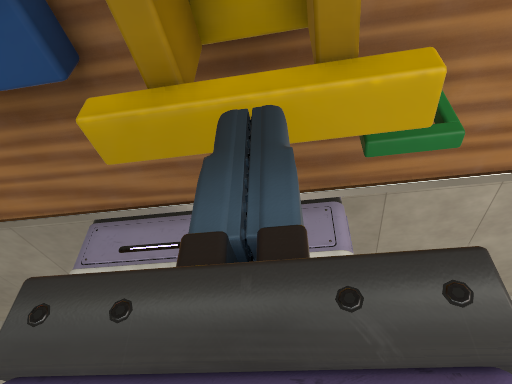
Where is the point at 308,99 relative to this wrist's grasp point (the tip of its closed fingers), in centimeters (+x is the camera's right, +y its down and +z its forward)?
(3.4, -4.7, 10.6)

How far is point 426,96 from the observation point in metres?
0.23

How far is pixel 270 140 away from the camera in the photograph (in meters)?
0.10

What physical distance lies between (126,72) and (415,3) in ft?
1.09

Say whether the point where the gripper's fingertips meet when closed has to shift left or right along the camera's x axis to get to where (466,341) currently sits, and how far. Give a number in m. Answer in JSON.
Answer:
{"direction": "right", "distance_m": 0.031}

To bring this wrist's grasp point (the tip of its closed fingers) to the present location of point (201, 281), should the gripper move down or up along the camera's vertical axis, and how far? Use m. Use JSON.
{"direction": "down", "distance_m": 0.034}

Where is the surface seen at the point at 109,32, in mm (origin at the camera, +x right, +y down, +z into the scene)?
(-163, -177, 387)

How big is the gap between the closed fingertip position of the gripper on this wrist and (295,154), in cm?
40.1

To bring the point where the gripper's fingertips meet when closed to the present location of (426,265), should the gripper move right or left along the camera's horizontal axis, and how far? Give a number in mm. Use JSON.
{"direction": "right", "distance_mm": 29}

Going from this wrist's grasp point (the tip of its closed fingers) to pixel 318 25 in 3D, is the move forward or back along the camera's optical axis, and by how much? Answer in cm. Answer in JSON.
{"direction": "forward", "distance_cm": 9.8}

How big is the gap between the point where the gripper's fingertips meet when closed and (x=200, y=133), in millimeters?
141

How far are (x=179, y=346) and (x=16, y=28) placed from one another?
39.5 cm

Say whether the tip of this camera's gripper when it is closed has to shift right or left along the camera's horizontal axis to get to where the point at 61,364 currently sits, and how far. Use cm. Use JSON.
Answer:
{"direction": "left", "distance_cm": 3.6}

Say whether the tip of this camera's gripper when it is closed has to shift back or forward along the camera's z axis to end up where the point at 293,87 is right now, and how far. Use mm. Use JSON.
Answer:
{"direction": "forward", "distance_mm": 103}

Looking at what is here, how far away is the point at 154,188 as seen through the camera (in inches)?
23.31

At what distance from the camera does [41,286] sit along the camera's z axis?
0.244ft

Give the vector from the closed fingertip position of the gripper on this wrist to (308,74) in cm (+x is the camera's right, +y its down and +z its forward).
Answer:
(3.5, -6.4, 10.9)

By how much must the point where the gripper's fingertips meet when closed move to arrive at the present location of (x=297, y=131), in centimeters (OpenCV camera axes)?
(3.0, -2.9, 12.8)

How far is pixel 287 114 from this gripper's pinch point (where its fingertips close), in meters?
0.12
